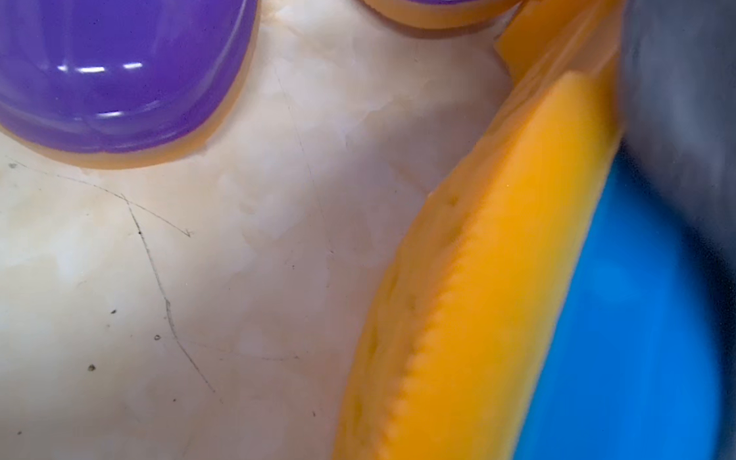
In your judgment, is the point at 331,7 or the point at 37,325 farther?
the point at 331,7

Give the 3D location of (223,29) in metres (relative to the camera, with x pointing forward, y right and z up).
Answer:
(0.115, -0.037, 0.047)

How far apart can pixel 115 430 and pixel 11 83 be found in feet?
0.264

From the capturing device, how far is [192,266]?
0.123m

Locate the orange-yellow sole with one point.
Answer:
[466,368]

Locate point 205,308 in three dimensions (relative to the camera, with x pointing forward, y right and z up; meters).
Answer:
(0.121, -0.046, -0.021)

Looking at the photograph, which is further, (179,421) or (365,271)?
(365,271)

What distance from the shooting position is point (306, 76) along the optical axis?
147 millimetres

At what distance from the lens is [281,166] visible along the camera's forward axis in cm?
13.7

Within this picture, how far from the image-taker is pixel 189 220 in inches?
5.00

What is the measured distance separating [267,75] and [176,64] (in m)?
0.041

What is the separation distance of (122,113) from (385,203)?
0.075m

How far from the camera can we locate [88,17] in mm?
96

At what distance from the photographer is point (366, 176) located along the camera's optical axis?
14.2cm

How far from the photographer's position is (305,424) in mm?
117

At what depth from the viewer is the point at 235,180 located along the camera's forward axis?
0.133 m

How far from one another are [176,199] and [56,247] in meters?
0.034

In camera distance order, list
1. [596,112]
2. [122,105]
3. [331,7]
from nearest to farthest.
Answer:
1. [596,112]
2. [122,105]
3. [331,7]
